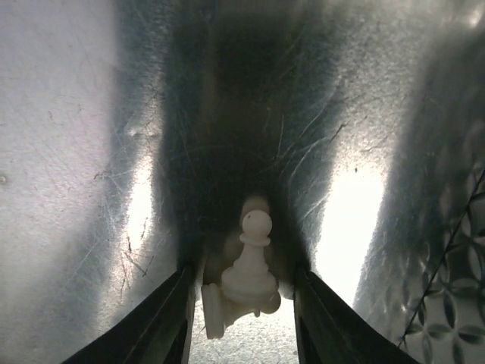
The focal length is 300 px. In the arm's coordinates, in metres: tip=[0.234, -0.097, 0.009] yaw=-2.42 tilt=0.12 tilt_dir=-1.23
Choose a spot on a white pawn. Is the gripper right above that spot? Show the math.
White pawn: at (254, 258)
Going straight down, the gripper lands at: (245, 287)
Error right in the image: about 0.002 m
Error up in the image: about 0.013 m
Image right, in the arm's axes = (cos(yaw), sin(yaw)) = (cos(-2.42), sin(-2.42)) = (-0.751, -0.661)
Image up, in the arm's axes = (-sin(yaw), cos(yaw)) = (0.661, -0.751)
Move = error right * image right + error up * image up = 0.002 * (-0.751, -0.661) + 0.013 * (0.661, -0.751) = (0.007, -0.011) m
Target = tip + move = (0.234, -0.097) + (0.007, -0.011) = (0.241, -0.108) m
Length of the move = sqrt(0.007^2 + (-0.011)^2) = 0.013 m
Lined up (within 0.02 m)? 0.013 < 0.02, so yes
